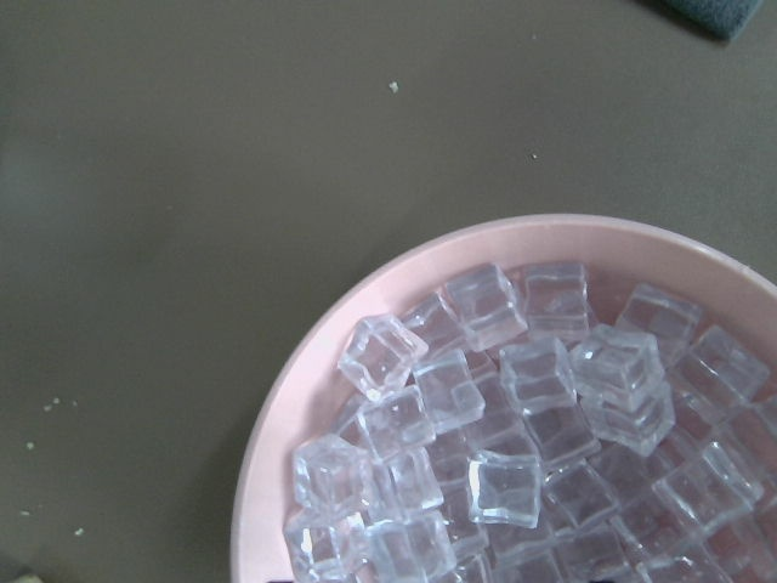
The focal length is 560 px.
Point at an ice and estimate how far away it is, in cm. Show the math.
Pixel: (381, 352)
Edge pixels: (354, 384), (404, 327)
Size in the image = √((404 − 354)² + (384 − 327)²) = 76 px
True size ≈ 2.7 cm
Distance from the camera = focal length × true size / size in the image = 560 × 2.7 / 76 = 19.9 cm
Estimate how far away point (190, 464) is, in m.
0.275
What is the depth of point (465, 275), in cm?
20.8
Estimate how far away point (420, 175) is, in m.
0.292
